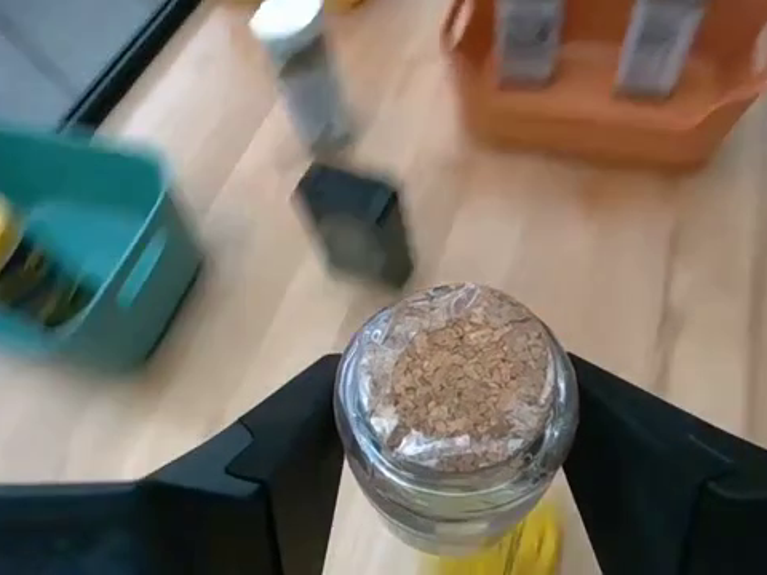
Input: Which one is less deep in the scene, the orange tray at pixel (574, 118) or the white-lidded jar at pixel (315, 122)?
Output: The orange tray
